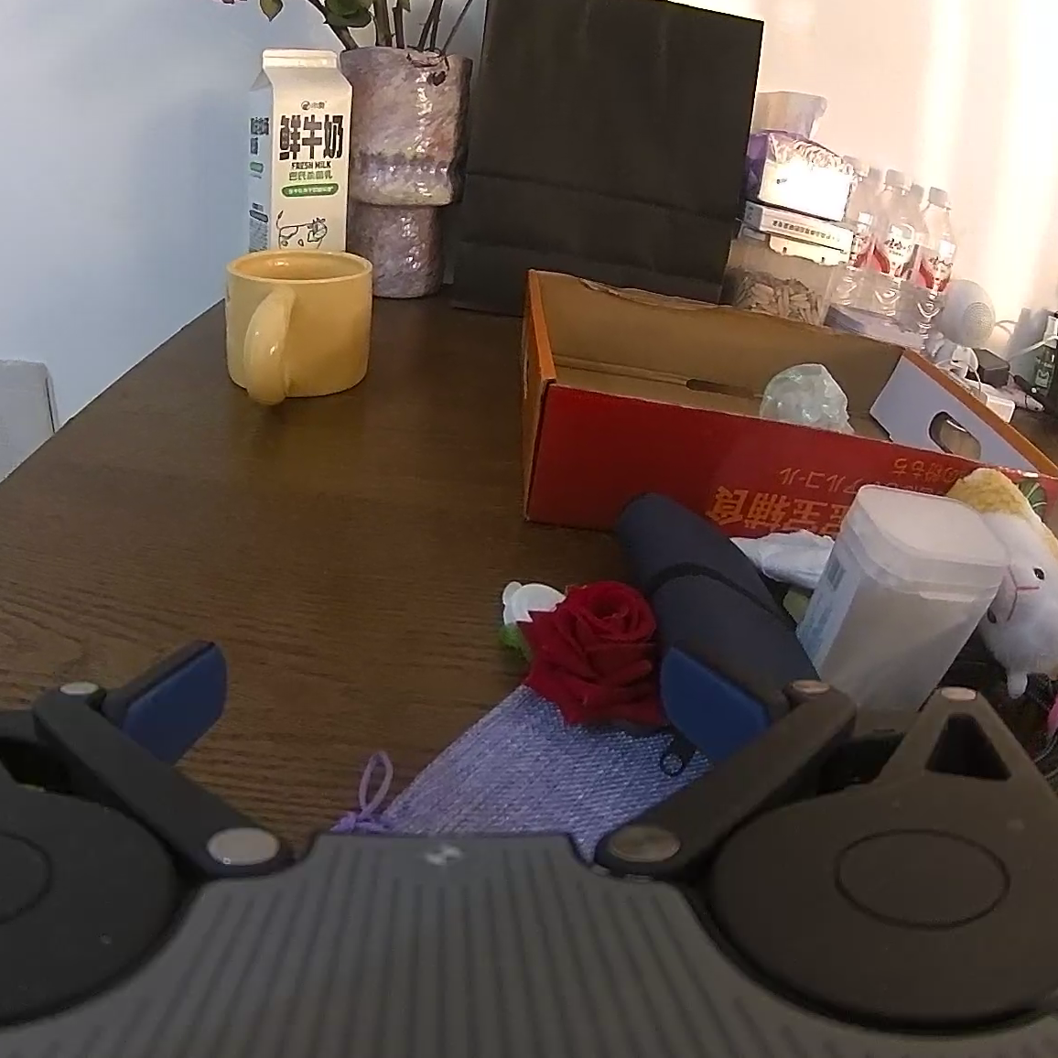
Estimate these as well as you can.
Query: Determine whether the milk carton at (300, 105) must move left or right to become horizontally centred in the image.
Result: right
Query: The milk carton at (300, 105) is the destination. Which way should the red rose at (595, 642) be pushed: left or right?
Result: left
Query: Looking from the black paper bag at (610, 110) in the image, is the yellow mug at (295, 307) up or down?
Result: down
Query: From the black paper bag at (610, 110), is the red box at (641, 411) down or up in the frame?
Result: down
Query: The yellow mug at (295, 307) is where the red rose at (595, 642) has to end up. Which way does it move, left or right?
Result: left
